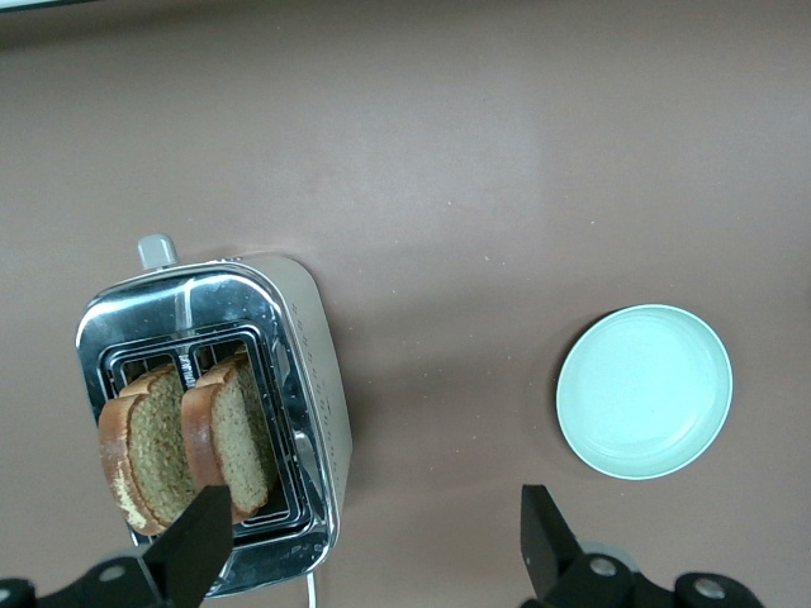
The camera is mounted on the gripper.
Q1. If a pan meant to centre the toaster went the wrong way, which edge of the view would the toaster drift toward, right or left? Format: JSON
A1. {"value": "left"}

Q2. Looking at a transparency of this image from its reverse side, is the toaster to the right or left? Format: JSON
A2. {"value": "right"}

